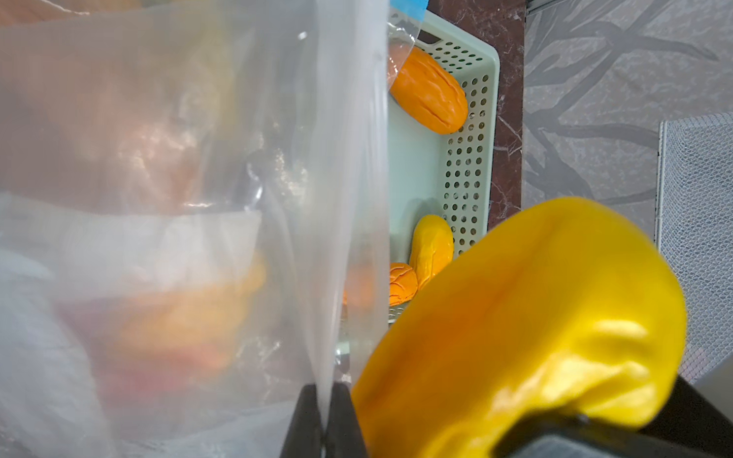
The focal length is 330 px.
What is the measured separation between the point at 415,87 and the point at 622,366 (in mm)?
372

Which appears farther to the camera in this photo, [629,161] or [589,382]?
[629,161]

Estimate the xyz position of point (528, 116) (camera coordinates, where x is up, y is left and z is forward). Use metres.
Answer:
(0.219, -0.326, 0.720)

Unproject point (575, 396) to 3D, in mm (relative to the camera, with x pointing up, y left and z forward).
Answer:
(-37, -48, 87)

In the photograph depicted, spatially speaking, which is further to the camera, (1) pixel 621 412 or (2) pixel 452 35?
(2) pixel 452 35

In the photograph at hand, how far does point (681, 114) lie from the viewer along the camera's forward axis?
1.829 feet

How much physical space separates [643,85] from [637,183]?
14.8 centimetres

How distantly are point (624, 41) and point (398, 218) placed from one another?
0.49 meters

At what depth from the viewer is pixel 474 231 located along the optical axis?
1.501ft

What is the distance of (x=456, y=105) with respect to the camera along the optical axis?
436mm

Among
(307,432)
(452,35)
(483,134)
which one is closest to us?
(307,432)

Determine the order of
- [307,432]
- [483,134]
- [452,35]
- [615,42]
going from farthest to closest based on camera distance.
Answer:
[615,42], [483,134], [452,35], [307,432]

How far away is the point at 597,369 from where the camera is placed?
8.6 centimetres

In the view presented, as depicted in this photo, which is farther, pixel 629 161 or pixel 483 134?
pixel 629 161

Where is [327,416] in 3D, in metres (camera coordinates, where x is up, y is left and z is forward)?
(-0.044, 0.010, 0.084)

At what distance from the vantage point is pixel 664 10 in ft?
1.83

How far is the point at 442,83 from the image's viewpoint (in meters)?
0.42

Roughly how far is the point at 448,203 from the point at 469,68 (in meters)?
0.17

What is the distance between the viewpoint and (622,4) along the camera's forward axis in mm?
592

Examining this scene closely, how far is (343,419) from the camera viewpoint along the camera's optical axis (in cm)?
8.0

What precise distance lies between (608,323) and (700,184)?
0.62 metres

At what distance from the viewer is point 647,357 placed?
0.290 ft

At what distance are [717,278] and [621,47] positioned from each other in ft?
1.18
